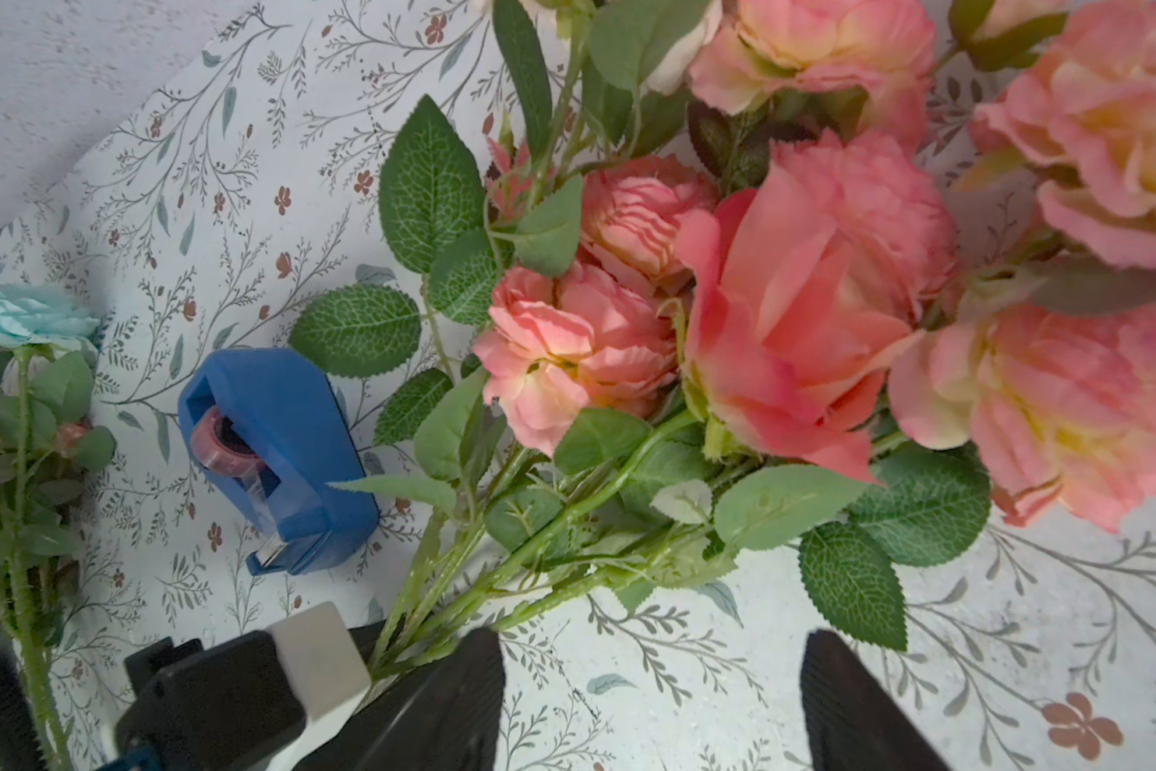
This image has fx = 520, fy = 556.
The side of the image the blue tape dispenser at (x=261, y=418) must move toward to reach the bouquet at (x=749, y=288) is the right.
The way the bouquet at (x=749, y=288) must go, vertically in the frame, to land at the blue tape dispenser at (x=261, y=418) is down.
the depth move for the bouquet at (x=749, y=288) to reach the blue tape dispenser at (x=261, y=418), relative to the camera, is farther
